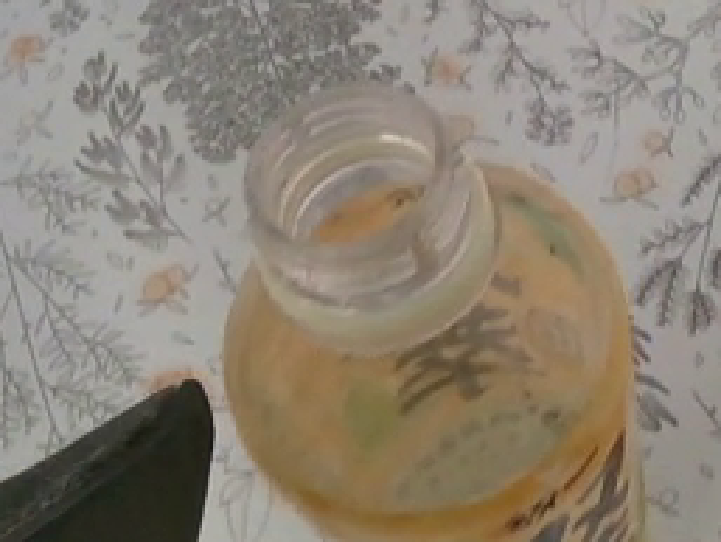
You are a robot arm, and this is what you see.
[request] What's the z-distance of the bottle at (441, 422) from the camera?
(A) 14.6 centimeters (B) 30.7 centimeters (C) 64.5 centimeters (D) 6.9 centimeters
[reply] (A) 14.6 centimeters
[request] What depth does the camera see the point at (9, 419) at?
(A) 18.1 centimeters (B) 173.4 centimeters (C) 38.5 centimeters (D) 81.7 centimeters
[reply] (C) 38.5 centimeters
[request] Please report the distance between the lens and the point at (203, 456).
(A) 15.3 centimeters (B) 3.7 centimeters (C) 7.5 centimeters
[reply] (A) 15.3 centimeters
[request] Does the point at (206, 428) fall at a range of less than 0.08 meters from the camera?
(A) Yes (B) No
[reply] (B) No
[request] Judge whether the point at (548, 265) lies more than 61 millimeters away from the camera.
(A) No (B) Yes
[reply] (B) Yes
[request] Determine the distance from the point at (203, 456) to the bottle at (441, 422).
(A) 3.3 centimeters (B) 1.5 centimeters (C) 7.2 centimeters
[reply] (A) 3.3 centimeters
